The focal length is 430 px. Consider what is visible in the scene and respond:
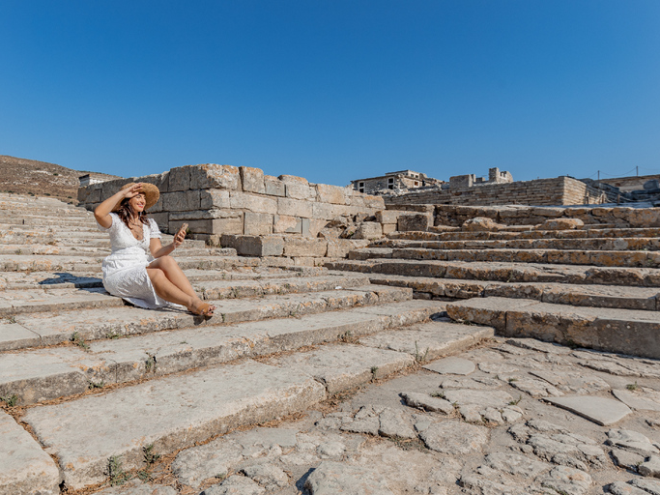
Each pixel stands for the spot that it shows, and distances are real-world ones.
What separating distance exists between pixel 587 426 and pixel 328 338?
6.19 feet

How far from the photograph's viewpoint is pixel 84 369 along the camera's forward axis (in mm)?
2246

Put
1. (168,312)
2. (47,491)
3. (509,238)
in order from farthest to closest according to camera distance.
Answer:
(509,238), (168,312), (47,491)

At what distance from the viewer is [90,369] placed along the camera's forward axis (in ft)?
7.44

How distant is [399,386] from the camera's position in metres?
2.84

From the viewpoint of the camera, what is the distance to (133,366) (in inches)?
96.0

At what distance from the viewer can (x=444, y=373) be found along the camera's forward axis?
310cm

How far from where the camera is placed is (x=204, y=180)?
24.0ft

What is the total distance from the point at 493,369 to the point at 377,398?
1.10 metres

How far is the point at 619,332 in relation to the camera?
354cm

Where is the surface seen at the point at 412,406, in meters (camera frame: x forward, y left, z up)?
(2.51, -0.48, -0.92)

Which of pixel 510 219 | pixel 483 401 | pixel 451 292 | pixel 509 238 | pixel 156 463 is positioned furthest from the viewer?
pixel 510 219

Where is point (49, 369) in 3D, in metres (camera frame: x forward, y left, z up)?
(2.19, 1.44, -0.63)

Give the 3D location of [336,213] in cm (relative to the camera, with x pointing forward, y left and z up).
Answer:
(960, -15, 76)

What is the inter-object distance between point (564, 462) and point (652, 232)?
6.06 meters

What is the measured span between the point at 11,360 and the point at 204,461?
133 centimetres

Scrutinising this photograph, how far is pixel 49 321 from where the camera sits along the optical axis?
2973 mm

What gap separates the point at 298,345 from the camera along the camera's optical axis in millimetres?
3369

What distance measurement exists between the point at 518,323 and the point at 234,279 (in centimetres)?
319

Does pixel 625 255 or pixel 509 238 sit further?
pixel 509 238

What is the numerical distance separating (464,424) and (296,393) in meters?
0.91

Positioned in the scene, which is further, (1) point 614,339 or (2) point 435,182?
(2) point 435,182

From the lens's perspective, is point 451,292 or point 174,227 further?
point 174,227
